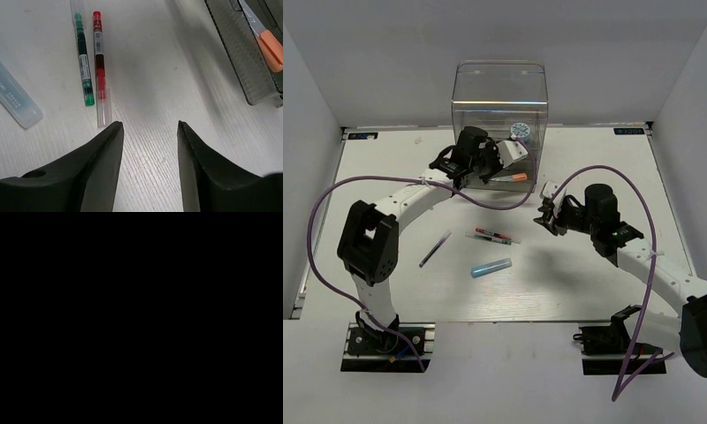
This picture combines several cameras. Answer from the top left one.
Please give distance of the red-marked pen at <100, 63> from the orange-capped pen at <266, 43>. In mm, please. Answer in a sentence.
It comes to 183 millimetres.
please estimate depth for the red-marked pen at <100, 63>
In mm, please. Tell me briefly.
297 millimetres or so.
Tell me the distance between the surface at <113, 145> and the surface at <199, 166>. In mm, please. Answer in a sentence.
It's about 47 millimetres.
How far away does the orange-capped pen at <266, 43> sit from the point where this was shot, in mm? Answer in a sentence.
I'd say 263 millimetres.
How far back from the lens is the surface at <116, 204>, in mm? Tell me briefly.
About 268 millimetres.
